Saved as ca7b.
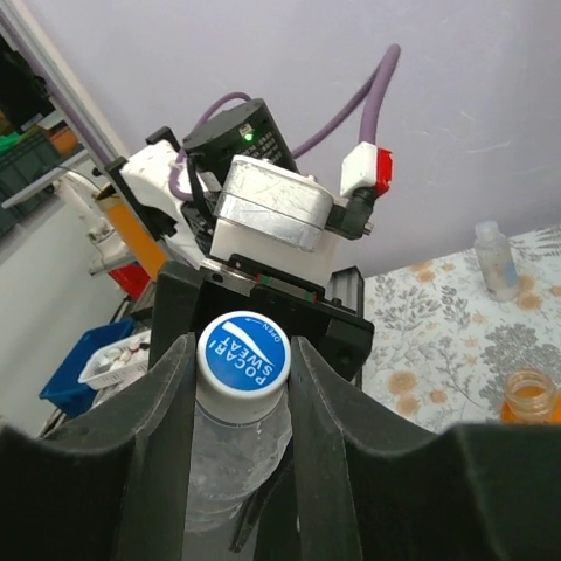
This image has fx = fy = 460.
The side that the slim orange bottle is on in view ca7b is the right.
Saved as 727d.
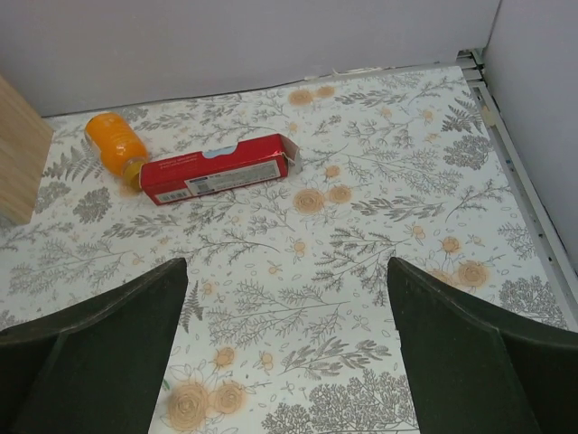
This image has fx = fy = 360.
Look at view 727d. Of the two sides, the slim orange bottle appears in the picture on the left.
